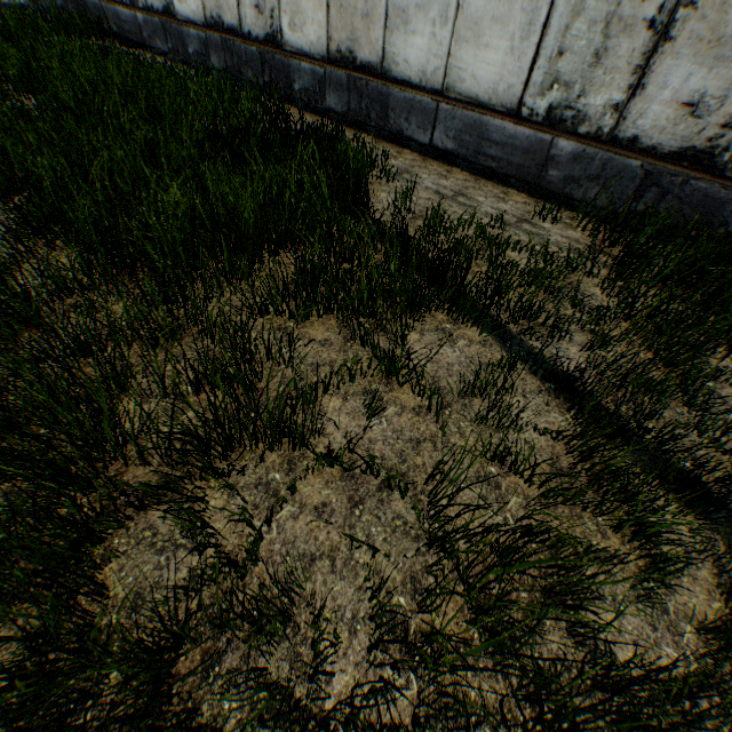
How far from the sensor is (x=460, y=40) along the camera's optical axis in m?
4.97

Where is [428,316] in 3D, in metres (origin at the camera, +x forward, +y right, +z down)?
(3.45, 0.59, -0.47)

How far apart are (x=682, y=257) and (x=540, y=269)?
161 centimetres

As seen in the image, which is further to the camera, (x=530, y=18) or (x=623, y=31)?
(x=530, y=18)

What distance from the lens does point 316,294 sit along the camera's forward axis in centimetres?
324

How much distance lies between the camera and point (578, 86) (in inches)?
174

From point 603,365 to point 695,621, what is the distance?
186 centimetres

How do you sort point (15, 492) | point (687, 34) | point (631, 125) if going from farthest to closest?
point (631, 125) > point (687, 34) > point (15, 492)

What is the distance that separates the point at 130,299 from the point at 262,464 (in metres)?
2.14

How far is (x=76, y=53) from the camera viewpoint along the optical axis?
26.1ft

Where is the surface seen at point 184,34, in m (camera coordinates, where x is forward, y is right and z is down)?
(8.42, -4.17, -7.62)

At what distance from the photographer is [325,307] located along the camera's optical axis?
3.19 meters

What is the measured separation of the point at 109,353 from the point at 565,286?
4.27 m

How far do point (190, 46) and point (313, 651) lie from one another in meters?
11.7

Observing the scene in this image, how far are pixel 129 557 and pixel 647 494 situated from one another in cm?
299

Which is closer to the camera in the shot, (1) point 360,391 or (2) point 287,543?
(2) point 287,543

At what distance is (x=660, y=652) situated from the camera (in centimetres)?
185

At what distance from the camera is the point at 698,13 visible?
11.7 feet

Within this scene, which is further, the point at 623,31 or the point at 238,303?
the point at 623,31

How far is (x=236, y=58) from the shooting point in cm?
778

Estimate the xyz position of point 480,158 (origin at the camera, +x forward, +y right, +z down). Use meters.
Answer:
(5.58, 1.75, -3.16)

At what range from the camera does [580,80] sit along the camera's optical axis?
173 inches

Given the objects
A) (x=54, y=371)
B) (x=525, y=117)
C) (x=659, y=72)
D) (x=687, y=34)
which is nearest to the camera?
(x=54, y=371)
